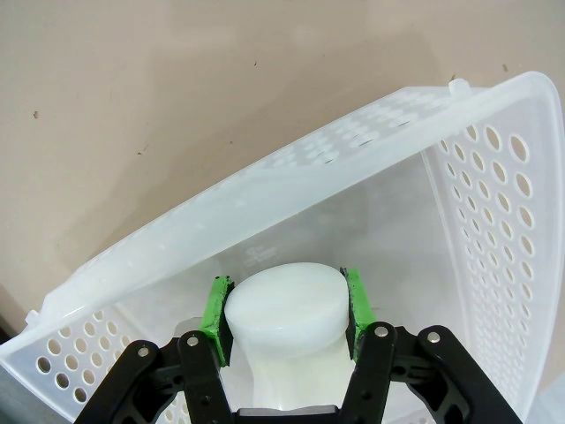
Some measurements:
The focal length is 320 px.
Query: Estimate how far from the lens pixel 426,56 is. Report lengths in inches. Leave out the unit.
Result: 4.5
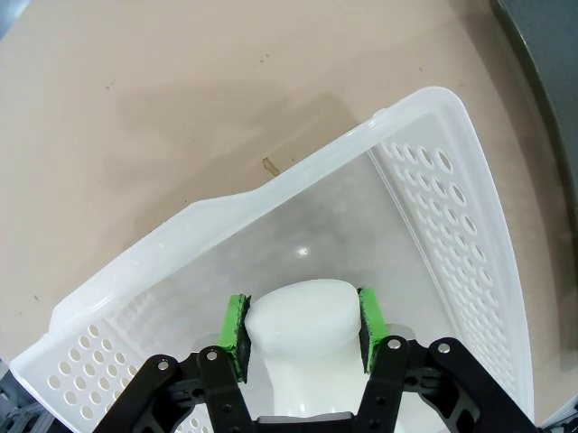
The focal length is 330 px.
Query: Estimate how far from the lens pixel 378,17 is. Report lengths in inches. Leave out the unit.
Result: 5.1
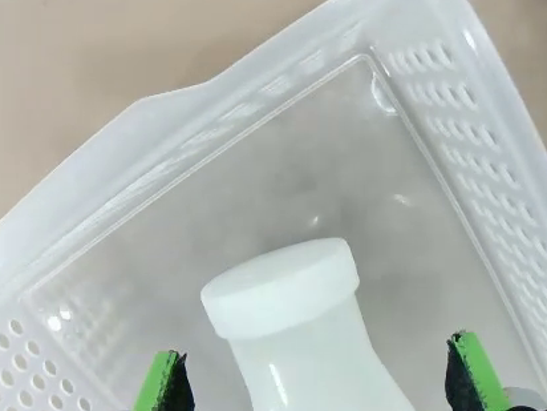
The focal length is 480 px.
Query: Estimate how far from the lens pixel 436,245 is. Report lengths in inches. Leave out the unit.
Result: 7.3
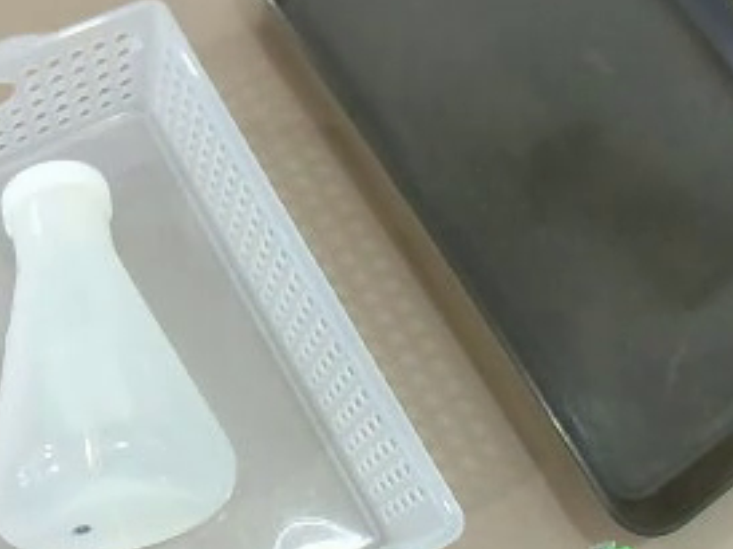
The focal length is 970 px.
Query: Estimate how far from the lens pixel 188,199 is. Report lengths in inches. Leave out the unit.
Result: 19.3
